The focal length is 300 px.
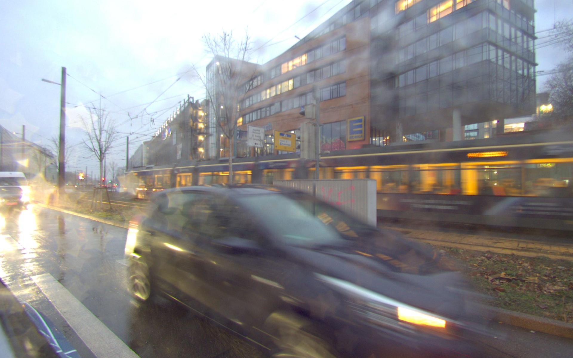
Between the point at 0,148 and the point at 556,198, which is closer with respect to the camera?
the point at 556,198

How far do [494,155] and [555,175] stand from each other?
5.54ft

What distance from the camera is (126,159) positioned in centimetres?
5170

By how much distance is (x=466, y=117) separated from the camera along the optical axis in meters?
37.4

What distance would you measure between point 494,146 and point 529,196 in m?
1.89

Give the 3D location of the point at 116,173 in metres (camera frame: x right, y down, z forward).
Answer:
(-31.94, -0.87, 57.43)

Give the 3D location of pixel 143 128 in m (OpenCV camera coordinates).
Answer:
(-10.38, -3.63, 22.24)

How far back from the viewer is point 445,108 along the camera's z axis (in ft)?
108

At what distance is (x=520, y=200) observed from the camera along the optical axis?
983 centimetres

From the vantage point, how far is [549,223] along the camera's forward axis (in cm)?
934

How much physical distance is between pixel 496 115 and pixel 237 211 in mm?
42587

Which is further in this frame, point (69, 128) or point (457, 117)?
point (457, 117)

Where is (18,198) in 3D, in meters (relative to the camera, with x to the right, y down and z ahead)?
(-16.15, 1.21, 18.21)

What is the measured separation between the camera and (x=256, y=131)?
3061cm

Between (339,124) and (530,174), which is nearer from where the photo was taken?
(530,174)

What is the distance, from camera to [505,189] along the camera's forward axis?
398 inches

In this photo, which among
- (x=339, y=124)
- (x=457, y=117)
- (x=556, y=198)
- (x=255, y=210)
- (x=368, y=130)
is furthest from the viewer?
(x=339, y=124)

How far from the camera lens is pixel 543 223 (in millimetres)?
9451

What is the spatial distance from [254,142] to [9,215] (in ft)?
63.2

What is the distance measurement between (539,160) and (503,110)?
30192 mm

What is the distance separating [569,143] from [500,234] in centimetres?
335

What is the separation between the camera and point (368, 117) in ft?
128

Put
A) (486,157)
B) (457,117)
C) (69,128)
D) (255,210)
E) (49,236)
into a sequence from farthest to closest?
1. (457,117)
2. (69,128)
3. (486,157)
4. (49,236)
5. (255,210)
